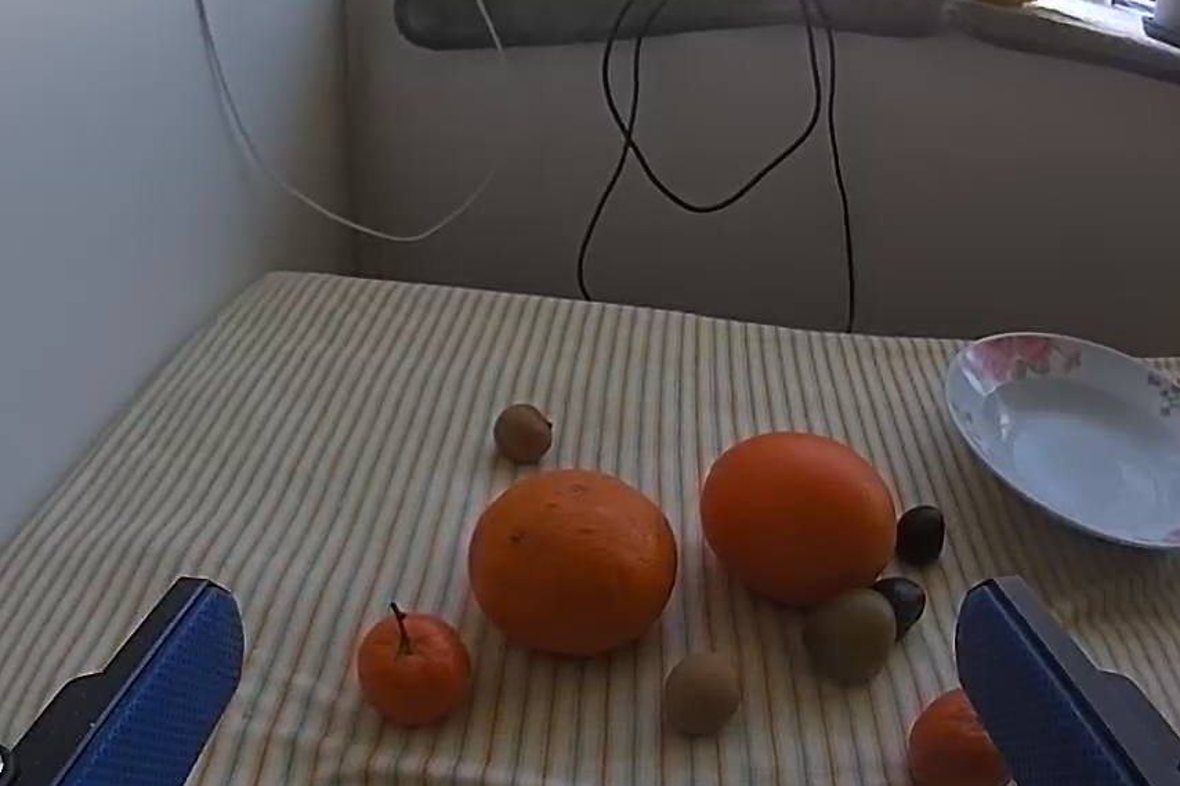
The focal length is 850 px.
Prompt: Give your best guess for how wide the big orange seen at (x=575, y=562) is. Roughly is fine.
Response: Roughly 7 centimeters

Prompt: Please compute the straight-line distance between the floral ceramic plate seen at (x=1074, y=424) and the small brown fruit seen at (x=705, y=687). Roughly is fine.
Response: Roughly 28 centimeters

